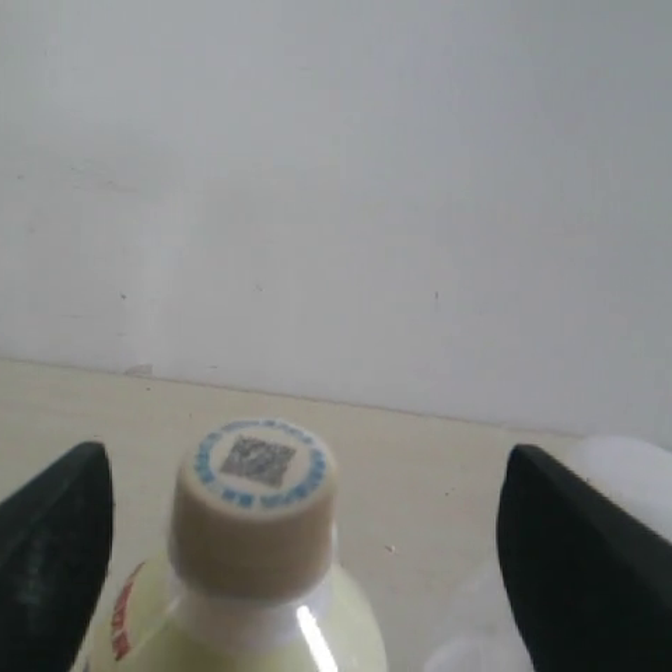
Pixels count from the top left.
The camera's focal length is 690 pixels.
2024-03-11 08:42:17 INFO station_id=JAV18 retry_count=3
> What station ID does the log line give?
JAV18
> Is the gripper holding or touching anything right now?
No, its two dark fingers are apart and don't appear to be holding anything.
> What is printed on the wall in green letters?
Nothing; the wall is plain, with no green letters.
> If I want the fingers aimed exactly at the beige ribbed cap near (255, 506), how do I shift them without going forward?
Just 1.0 cm left and 0.0 cm down.
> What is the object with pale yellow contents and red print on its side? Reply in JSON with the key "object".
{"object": "bottle"}
